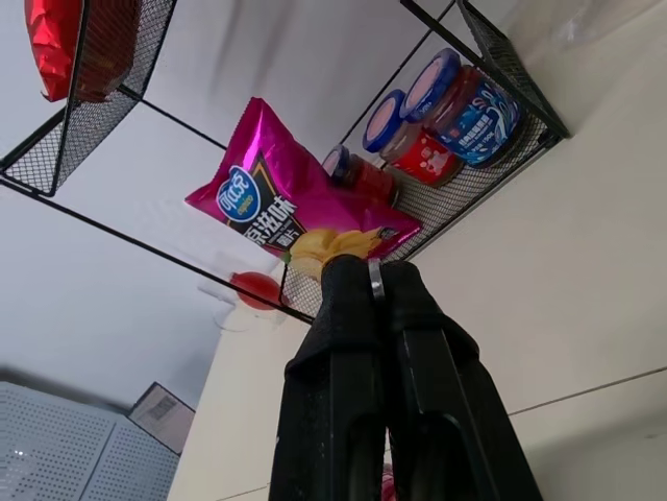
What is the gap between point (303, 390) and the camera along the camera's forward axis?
6.7cm

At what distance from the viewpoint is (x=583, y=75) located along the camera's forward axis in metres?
0.294

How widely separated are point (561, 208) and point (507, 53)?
0.162 m

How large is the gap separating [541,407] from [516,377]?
0.023 m

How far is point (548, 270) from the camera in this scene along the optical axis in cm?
24.3

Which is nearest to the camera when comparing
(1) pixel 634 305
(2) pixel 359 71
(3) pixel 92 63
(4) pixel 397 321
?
(4) pixel 397 321

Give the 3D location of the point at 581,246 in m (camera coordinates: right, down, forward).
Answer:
(0.142, -0.001, 0.232)

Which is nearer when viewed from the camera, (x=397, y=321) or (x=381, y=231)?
(x=397, y=321)

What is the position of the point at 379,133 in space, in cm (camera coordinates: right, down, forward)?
(4.3, -10.2, 36.0)

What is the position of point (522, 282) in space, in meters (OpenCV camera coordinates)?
(0.121, 0.021, 0.257)

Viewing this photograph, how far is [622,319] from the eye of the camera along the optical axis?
19.3cm

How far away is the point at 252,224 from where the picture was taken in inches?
15.38

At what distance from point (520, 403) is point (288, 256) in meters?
0.250

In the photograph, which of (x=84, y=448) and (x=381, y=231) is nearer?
(x=381, y=231)

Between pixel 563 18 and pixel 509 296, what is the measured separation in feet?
0.824

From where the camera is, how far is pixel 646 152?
22.3cm

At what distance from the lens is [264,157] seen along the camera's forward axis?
0.358 metres

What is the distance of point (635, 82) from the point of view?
0.252 m

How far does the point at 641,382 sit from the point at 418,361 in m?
0.167

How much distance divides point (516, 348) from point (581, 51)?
23.4cm

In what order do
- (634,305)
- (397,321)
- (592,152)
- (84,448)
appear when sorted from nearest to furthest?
(397,321) < (634,305) < (592,152) < (84,448)

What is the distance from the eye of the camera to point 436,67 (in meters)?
0.308

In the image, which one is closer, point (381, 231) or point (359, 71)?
point (381, 231)
